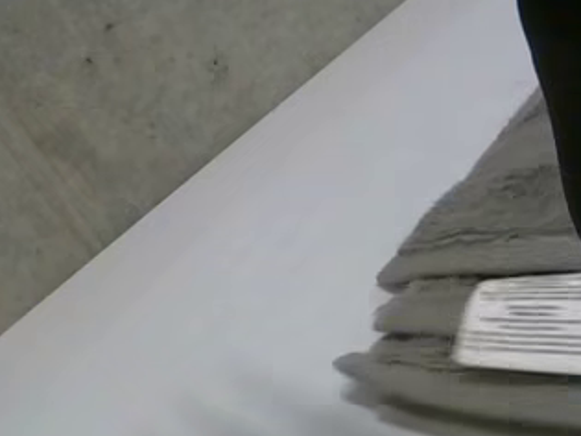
Of pixel (200, 359) and pixel (331, 152), nearest the camera position is pixel (200, 359).
Pixel (294, 124) is at a depth of 68.1 centimeters.
Pixel (194, 0) is more remote from the camera than pixel (279, 335) by 36.5 centimeters.
The z-distance from the camera to pixel (283, 281) is 41.0 centimeters.
The image puts pixel (428, 148) at a depth of 45.4 centimeters.
The distance from pixel (283, 281) to pixel (200, 359) is 6.4 centimeters.
The distance from pixel (294, 124) to pixel (194, 0) is 17.4 centimeters.
